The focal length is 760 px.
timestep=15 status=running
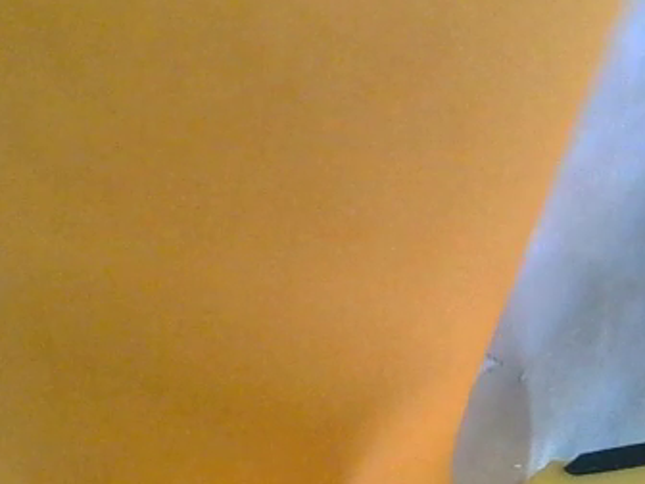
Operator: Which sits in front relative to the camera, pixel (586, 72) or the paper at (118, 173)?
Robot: paper at (118, 173)
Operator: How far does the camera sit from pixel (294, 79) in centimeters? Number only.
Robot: 6.9
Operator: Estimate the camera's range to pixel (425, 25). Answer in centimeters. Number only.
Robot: 7.8
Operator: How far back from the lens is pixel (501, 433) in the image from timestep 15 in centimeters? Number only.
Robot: 11.6
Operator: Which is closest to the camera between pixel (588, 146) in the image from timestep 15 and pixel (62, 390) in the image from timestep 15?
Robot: pixel (62, 390) in the image from timestep 15
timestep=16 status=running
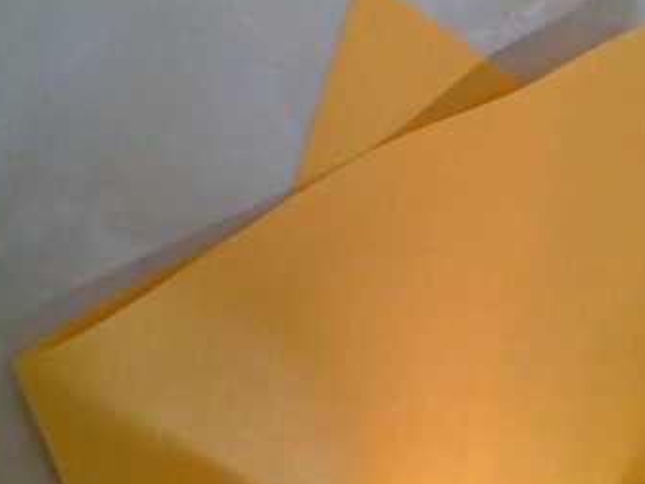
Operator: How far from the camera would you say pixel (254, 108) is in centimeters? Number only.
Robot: 6.5
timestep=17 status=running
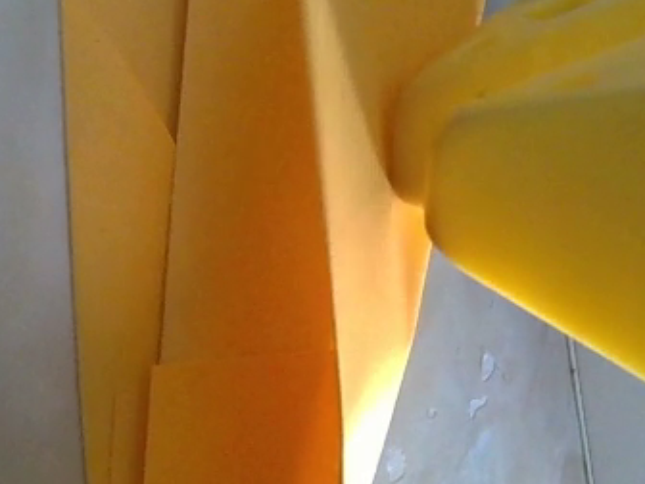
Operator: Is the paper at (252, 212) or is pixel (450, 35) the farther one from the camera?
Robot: pixel (450, 35)
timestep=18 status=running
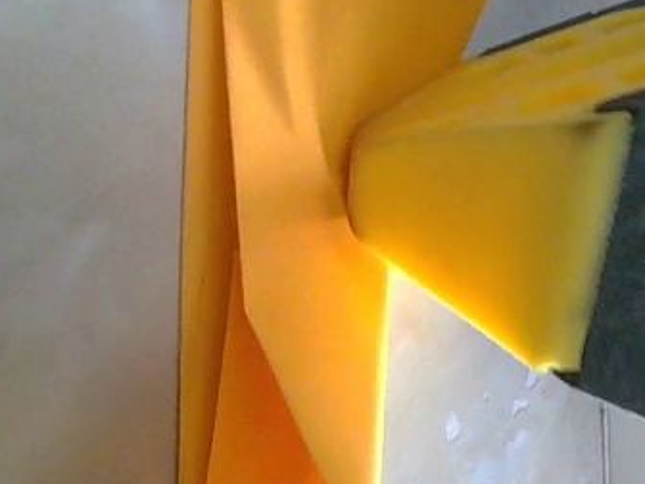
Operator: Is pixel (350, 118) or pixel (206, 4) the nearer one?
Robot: pixel (206, 4)
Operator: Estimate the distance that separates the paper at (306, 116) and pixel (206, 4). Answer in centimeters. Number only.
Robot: 2.1
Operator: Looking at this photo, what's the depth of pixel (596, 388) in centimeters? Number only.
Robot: 9.7
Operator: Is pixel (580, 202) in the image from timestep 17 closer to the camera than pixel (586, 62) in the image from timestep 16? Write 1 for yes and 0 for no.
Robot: 1
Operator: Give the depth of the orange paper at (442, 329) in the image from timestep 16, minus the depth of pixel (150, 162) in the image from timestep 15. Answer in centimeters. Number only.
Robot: 3.0
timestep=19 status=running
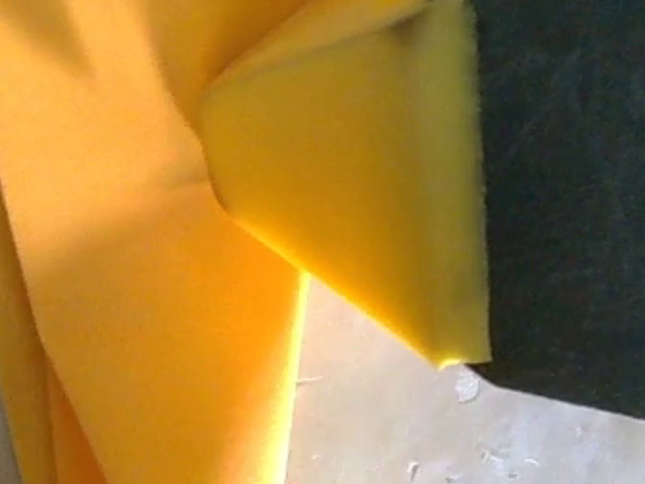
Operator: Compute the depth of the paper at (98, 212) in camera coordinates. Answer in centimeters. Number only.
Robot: 8.6
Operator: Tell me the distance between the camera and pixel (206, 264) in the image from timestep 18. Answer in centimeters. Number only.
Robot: 9.7
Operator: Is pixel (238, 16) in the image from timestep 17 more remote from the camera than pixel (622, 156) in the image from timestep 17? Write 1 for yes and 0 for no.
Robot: 1
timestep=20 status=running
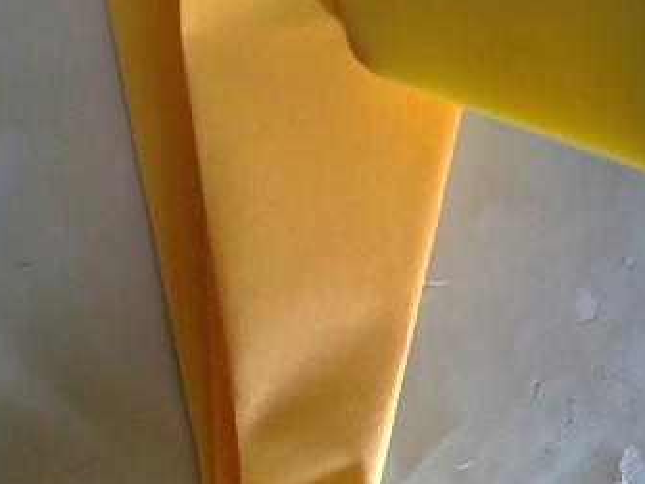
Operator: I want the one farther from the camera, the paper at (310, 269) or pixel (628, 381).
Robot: pixel (628, 381)
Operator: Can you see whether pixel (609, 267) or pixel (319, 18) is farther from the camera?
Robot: pixel (609, 267)
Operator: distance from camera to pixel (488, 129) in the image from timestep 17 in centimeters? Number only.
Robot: 7.4
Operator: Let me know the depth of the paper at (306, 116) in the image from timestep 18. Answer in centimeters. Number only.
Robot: 10.7
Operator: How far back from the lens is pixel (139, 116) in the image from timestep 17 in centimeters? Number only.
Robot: 7.8
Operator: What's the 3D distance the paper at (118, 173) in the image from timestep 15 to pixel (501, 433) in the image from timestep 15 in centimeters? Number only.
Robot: 7.9
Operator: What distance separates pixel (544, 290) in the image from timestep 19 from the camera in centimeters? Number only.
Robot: 6.8
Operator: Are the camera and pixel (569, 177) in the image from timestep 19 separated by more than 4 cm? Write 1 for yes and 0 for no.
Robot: 1
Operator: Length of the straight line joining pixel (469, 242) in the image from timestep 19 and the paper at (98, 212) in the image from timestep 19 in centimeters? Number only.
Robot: 4.3
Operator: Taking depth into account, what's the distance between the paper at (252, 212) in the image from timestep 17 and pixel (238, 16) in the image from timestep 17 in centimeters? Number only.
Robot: 2.2
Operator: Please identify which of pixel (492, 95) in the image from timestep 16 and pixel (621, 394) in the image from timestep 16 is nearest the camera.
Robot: pixel (492, 95) in the image from timestep 16
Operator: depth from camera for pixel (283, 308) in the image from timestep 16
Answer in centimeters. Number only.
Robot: 7.3
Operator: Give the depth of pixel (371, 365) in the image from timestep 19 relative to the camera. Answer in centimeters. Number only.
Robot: 12.1
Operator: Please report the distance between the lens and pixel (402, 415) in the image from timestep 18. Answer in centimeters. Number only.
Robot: 14.4
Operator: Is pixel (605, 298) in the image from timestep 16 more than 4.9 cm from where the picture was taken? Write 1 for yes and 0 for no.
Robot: 1
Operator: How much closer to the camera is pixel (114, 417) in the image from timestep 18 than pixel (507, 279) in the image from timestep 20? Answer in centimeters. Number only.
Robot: 3.6
